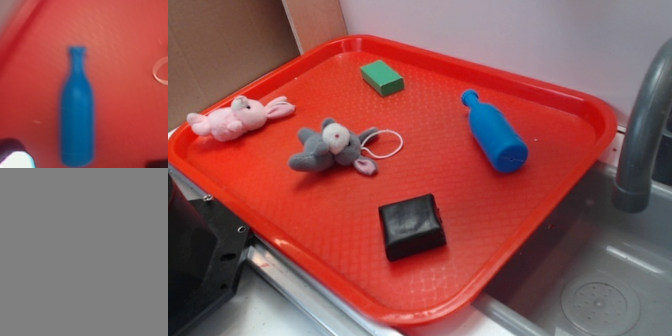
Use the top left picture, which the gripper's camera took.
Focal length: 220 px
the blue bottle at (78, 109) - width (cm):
3
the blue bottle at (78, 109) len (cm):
11
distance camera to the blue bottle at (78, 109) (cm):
19
